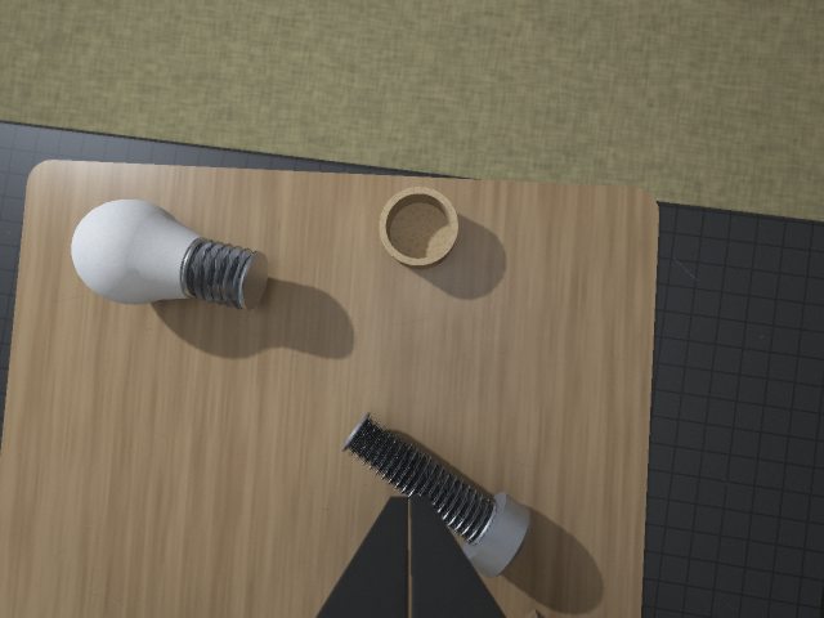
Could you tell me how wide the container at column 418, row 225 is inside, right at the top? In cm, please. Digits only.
3
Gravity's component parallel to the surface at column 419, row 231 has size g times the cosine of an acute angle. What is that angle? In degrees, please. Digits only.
90
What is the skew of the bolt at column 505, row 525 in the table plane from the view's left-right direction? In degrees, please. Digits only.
35
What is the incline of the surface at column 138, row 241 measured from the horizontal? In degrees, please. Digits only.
34
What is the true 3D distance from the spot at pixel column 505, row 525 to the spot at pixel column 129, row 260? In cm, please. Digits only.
17
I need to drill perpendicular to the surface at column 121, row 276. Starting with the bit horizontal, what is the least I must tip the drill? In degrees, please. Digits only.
52
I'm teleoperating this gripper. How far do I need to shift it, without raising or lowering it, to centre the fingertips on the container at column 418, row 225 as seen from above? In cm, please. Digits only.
10
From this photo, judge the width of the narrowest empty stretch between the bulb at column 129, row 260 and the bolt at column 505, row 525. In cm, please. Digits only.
6
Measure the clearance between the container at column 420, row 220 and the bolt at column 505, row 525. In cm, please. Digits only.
6
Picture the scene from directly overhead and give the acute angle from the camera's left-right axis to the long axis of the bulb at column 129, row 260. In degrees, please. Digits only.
14
